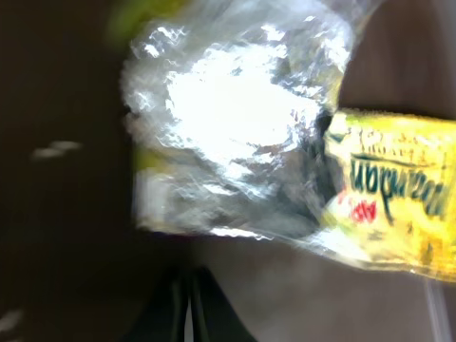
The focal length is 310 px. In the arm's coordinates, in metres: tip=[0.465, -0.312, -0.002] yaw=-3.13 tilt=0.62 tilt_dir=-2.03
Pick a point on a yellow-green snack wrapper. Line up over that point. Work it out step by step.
Yellow-green snack wrapper: at (407, 210)
Going straight down, the gripper lands at: (181, 278)
Error right in the picture: about 0.076 m
Error up in the picture: about 0.022 m
Picture right, in the arm's axes = (cos(yaw), sin(yaw)) = (cos(-3.13), sin(-3.13)) = (-1.000, -0.012)
Picture up, in the arm's axes = (-sin(yaw), cos(yaw)) = (0.012, -1.000)
Move = error right * picture right + error up * picture up = 0.076 * (-1.000, -0.012) + 0.022 * (0.012, -1.000) = (-0.076, -0.023) m
Target = tip + move = (0.465, -0.312) + (-0.076, -0.023) = (0.389, -0.335) m
Distance to move = sqrt((-0.076)^2 + (-0.023)^2) = 0.079 m
Lined up to begin with (within 0.02 m)? 0.079 >= 0.02, so no
